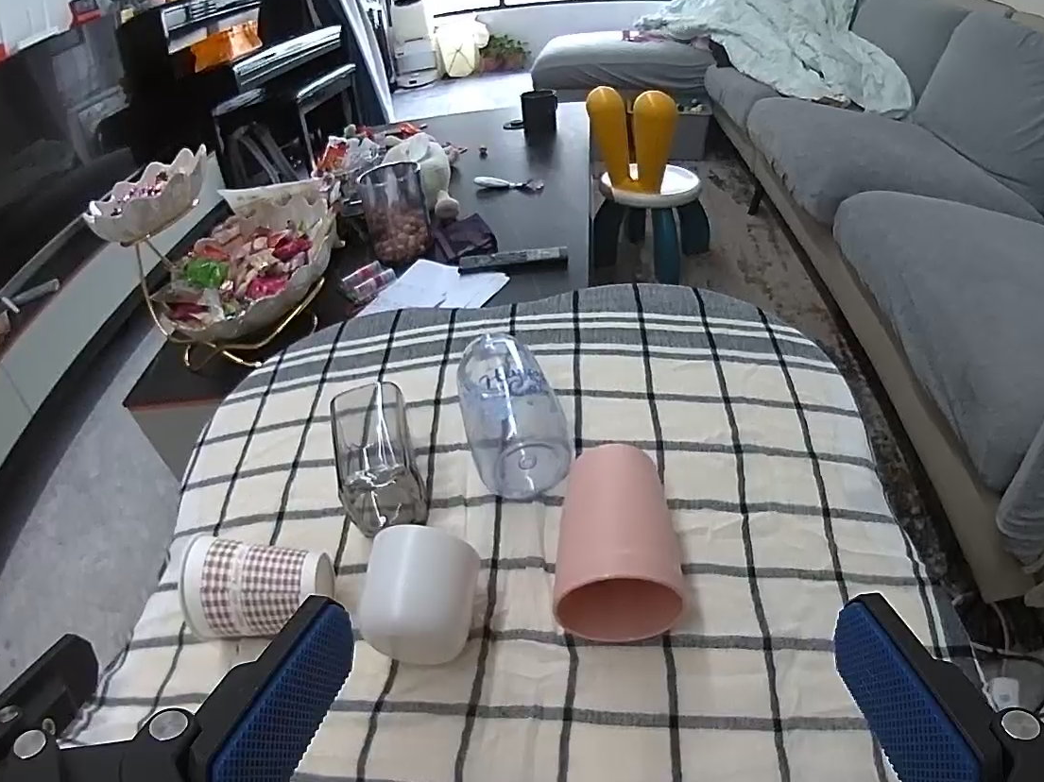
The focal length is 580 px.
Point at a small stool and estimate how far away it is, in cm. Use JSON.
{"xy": [681, 187], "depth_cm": 137.5}
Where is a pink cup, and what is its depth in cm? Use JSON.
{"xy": [608, 604], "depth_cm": 33.7}
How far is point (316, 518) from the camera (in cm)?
40.6
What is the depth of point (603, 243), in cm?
148.4
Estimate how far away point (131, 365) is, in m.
1.450
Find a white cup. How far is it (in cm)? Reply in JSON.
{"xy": [419, 579], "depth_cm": 30.8}
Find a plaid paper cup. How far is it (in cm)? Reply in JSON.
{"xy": [235, 587], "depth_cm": 29.8}
